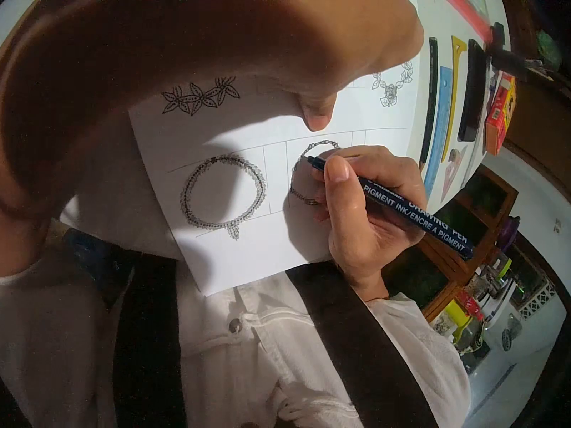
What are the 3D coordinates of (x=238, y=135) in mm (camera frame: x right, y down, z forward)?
(-27, -47, 123)

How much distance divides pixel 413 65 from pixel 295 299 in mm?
252

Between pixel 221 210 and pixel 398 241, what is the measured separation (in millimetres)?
125

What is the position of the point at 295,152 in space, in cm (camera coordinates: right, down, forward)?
(0.7, -4.2, 14.9)

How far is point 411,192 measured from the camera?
4.53 inches

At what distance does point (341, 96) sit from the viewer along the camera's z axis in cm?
13.6

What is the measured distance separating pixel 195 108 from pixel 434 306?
0.90 meters

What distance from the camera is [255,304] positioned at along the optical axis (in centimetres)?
19.6

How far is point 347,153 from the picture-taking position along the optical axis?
5.41 inches

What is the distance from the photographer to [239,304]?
8.21 inches

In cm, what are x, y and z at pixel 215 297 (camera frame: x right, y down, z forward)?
(-6.7, 8.2, 19.5)

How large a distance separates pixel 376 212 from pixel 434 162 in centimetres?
18.1

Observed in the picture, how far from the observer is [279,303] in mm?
210

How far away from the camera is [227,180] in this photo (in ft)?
0.45

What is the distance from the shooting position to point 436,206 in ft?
1.06

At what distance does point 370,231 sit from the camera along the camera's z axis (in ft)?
0.45
